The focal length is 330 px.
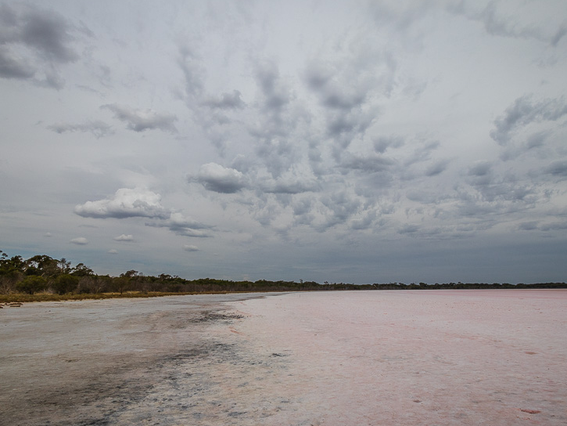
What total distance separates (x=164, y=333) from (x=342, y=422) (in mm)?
7740

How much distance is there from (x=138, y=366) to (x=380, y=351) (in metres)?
4.72

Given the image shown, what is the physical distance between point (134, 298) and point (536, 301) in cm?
3522

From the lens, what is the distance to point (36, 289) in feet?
121

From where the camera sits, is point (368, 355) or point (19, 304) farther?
point (19, 304)

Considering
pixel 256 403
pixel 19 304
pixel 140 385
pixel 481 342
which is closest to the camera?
pixel 256 403

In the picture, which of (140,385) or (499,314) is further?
(499,314)

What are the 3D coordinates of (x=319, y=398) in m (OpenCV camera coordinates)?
(0.47, 2.37, 4.36)

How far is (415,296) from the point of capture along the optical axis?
4192 cm

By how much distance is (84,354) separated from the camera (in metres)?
7.14

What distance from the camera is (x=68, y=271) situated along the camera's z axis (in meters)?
50.8

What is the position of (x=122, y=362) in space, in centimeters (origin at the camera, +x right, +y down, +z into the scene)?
(-299, 279, 648)

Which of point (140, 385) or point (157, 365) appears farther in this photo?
point (157, 365)

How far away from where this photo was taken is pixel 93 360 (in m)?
6.58

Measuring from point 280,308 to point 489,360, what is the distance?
16183 mm

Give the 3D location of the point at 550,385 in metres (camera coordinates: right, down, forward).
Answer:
(3.66, 2.36, 4.55)

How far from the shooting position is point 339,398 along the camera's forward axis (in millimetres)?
4367

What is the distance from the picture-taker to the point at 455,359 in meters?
6.21

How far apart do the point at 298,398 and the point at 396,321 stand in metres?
9.26

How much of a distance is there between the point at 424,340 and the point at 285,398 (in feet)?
17.2

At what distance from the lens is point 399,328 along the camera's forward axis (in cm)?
1055

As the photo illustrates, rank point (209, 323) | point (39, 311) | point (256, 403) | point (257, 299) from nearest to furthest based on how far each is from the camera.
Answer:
point (256, 403) < point (209, 323) < point (39, 311) < point (257, 299)

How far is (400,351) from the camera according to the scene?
23.2 ft
